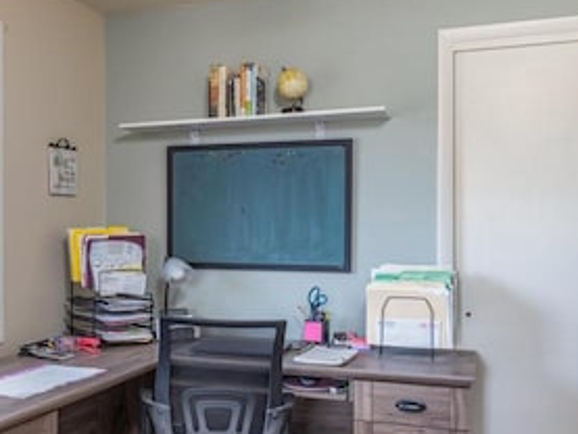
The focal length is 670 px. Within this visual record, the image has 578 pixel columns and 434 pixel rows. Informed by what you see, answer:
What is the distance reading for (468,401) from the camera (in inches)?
99.5

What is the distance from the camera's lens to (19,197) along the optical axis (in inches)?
112

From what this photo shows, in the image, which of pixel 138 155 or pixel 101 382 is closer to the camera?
pixel 101 382

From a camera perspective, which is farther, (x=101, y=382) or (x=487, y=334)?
(x=487, y=334)

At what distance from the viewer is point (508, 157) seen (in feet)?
10.2

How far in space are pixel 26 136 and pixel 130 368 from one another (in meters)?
1.15

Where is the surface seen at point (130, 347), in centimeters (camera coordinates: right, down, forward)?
(-72, 59, 297)

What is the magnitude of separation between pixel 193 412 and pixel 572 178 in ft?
6.17

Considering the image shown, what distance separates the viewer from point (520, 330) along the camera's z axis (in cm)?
306

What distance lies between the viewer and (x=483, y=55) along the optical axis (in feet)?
10.3

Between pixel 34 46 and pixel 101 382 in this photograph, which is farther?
pixel 34 46

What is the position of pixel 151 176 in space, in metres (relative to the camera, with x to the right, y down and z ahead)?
(-0.74, -0.21, 3.51)

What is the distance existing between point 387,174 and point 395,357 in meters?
0.87

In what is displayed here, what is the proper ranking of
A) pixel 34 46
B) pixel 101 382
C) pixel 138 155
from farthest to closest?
1. pixel 138 155
2. pixel 34 46
3. pixel 101 382

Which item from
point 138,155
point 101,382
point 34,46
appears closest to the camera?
point 101,382

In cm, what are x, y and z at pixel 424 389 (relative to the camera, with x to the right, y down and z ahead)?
(49, 64, 254)

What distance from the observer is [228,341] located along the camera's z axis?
239 centimetres

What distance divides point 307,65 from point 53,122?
1250 millimetres

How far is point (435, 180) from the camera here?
3158mm

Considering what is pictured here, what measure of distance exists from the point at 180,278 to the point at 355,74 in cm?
129

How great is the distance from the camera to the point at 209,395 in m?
2.38

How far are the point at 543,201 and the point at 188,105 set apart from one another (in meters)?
1.73

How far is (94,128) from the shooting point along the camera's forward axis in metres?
3.47
